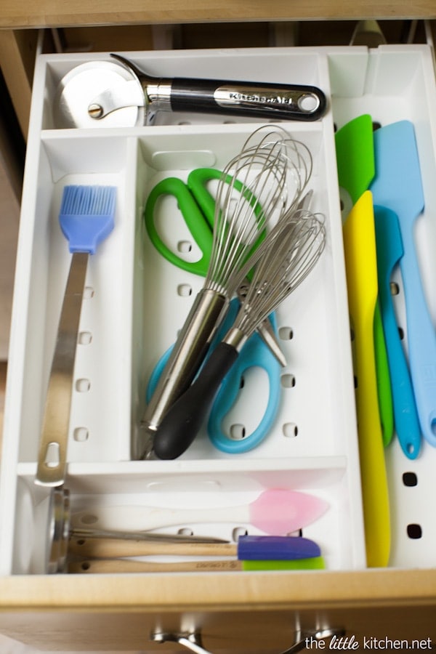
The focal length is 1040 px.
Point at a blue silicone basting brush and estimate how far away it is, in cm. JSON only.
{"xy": [83, 242], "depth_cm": 84.0}
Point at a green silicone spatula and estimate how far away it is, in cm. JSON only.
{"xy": [349, 195], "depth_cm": 88.3}
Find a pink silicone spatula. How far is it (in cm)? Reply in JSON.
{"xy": [256, 514], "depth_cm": 77.4}
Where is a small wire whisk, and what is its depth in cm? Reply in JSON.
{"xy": [227, 261], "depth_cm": 81.5}
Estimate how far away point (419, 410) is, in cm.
78.3
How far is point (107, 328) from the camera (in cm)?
83.3
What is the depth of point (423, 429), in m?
0.780
